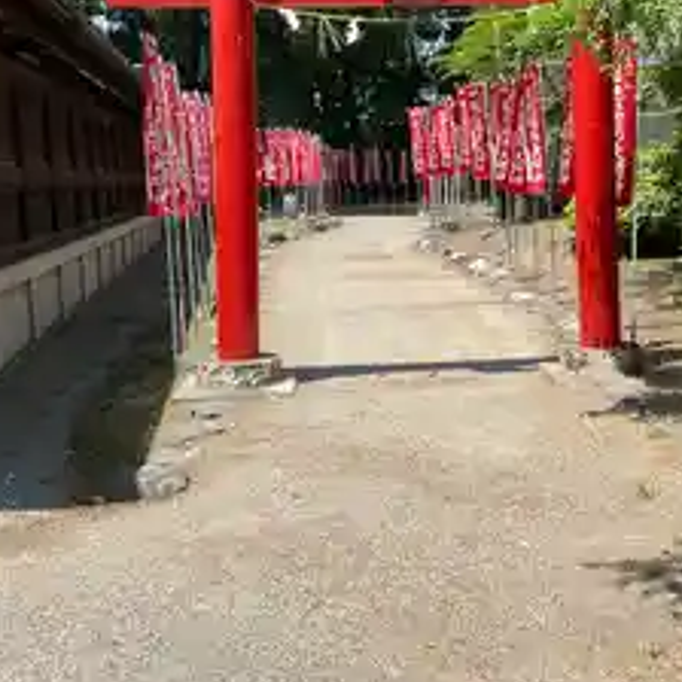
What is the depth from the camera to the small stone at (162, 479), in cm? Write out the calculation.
Opposite edges: (135, 482), (190, 482)
Real size across the line of sight ≈ 33.1 cm
Size in pixels = 190 - 135 = 55 px
Focal length ≈ 1430 px
Distance from the camera = focal length * real size / size in pixels = 1430 * 33.1 / 55 = 860.6 cm
